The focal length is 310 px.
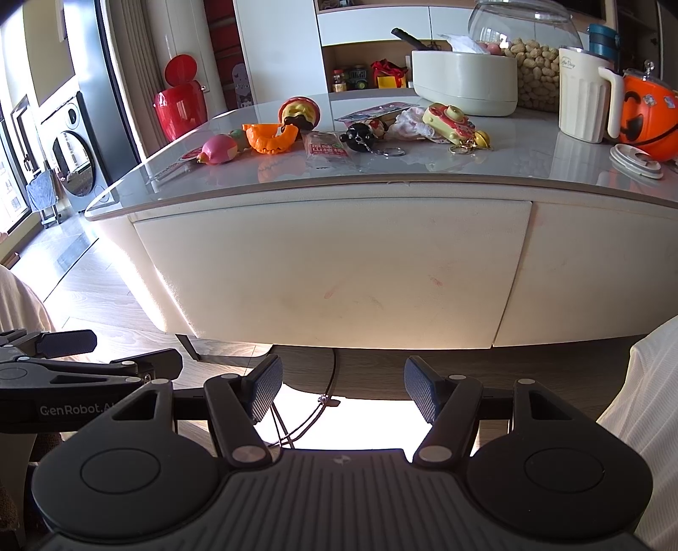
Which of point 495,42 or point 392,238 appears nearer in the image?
point 392,238

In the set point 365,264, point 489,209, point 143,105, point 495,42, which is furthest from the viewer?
point 143,105

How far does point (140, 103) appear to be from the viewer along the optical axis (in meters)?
1.277

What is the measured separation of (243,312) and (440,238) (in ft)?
0.887

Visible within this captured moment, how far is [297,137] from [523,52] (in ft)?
1.495

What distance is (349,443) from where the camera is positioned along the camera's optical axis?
1.586 ft

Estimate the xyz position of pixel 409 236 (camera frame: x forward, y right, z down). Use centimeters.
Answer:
(30.1, 6.5, -5.0)

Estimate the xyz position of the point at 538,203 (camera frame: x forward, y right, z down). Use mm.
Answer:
(252, 186, -80)

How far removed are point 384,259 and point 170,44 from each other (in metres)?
1.887

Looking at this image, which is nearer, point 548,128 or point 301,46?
point 548,128

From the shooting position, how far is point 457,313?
0.364 meters

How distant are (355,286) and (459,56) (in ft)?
1.208

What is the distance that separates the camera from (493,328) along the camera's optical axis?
1.230 ft

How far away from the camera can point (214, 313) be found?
430 mm

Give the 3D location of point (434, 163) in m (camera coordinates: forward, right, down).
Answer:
(0.271, 0.086, -0.116)

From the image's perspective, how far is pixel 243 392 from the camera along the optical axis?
9.2cm

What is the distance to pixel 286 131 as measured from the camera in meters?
0.327

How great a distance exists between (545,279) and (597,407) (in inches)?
14.12

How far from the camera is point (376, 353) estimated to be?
0.602m

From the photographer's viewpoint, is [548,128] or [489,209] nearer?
[489,209]

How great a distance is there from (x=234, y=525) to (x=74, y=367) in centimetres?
12.6

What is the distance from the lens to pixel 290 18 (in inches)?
47.80

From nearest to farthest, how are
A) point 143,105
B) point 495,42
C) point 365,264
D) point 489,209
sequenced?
point 489,209 < point 365,264 < point 495,42 < point 143,105
